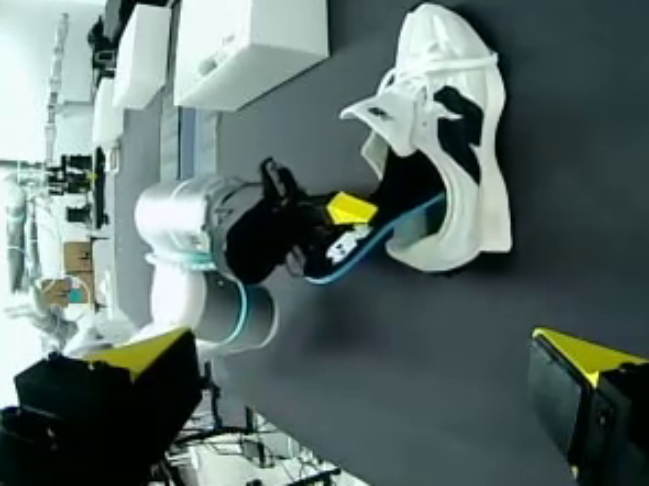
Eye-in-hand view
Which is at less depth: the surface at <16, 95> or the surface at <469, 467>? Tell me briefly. The surface at <469, 467> sits closer.
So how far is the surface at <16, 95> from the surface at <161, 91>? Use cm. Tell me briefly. It comes to 345 centimeters.
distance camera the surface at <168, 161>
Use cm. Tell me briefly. Around 147 centimeters.
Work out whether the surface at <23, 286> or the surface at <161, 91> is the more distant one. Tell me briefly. The surface at <161, 91> is more distant.
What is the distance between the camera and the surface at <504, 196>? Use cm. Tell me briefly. Close to 44 centimeters.
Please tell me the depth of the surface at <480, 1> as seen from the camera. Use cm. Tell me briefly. That's 44 centimeters.
